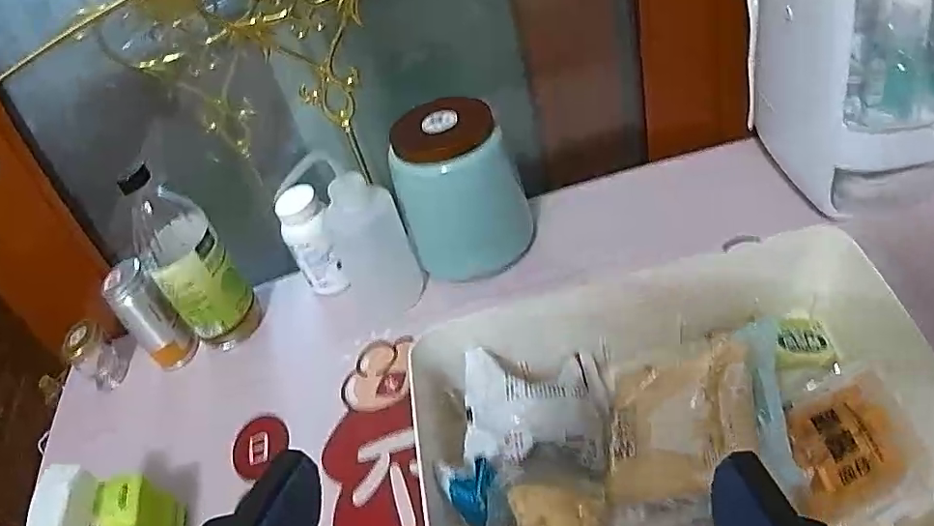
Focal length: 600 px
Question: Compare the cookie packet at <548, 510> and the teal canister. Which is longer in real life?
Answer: the teal canister

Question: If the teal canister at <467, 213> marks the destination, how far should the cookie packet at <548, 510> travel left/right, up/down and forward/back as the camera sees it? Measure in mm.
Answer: 55 mm left, then 186 mm up, then 166 mm forward

